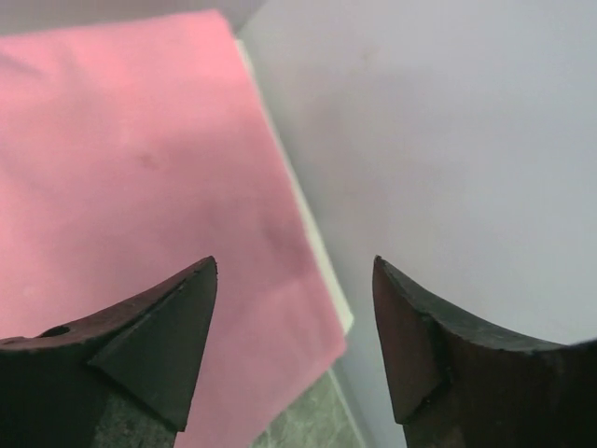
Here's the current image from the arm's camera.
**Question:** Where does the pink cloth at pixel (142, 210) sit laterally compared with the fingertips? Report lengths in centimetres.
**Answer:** left: 7.5 cm

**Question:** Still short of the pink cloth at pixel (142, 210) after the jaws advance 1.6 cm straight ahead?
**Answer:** yes

